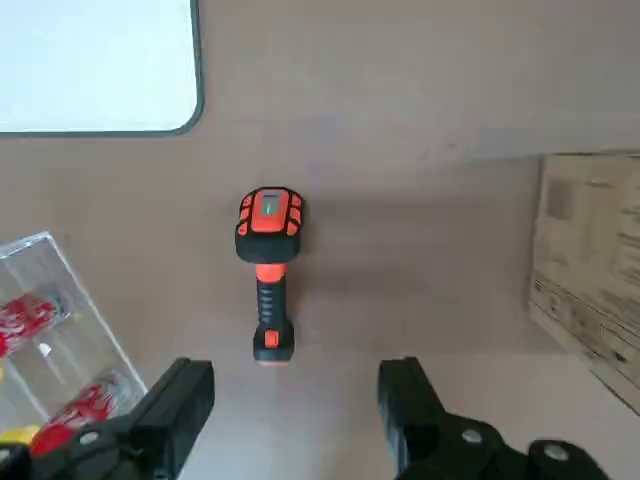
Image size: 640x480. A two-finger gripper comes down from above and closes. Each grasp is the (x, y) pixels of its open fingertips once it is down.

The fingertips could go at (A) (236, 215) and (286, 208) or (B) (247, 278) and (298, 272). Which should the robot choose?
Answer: B

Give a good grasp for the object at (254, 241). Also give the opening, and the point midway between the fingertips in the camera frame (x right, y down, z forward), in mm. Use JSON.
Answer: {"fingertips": [[250, 277], [297, 272]], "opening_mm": 55, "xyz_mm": [-56, 36, 441]}

